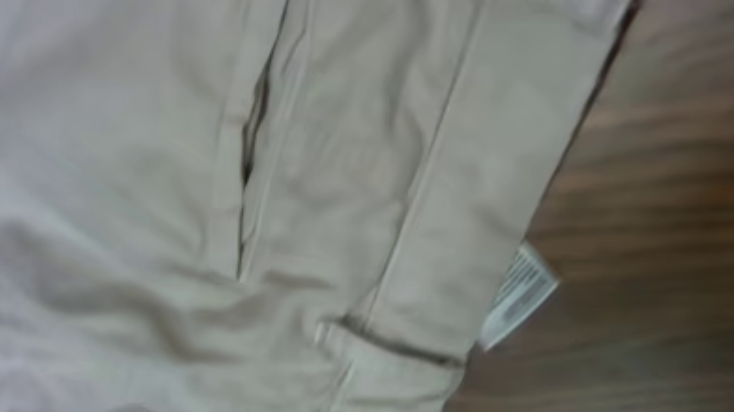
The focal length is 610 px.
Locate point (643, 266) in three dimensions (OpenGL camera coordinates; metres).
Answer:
(0.086, -0.019, -0.186)

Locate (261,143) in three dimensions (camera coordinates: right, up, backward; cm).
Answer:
(-4.1, 2.4, -23.9)

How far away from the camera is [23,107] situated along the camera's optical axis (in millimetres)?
291

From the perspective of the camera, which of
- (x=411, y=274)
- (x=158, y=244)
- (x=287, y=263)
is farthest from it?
(x=158, y=244)

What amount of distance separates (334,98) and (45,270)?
0.184 m

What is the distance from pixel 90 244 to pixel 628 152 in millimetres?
236

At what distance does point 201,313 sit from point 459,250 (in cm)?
12.0

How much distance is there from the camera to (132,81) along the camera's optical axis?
0.857 feet

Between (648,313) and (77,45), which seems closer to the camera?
(648,313)

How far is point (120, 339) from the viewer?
28.8 cm

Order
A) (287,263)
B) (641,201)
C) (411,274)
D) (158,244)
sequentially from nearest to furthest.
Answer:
1. (641,201)
2. (411,274)
3. (287,263)
4. (158,244)

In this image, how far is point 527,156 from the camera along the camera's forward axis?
0.196m

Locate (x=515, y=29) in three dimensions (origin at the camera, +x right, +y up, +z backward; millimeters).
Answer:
(47, 55, -191)

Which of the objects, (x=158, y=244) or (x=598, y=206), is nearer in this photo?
(x=598, y=206)

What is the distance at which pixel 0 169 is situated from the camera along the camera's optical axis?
306 mm

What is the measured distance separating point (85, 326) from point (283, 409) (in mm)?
115

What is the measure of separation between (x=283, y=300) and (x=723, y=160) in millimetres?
163

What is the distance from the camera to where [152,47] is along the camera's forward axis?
0.831 feet

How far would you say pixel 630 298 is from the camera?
0.622ft

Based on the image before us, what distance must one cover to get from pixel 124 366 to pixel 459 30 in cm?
21.8

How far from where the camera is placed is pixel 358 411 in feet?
0.794

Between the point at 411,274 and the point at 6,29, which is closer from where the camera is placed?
the point at 411,274

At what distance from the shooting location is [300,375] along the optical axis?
0.814ft
